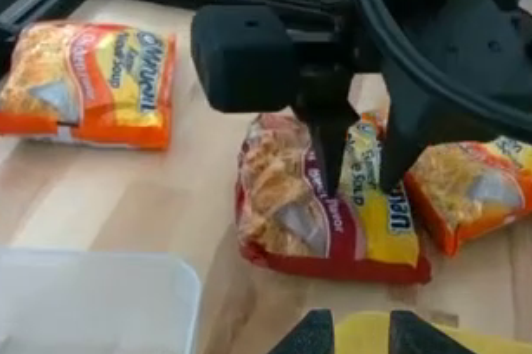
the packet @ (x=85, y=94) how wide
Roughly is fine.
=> 106 millimetres.
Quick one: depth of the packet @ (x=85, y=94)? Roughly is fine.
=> 373 millimetres.
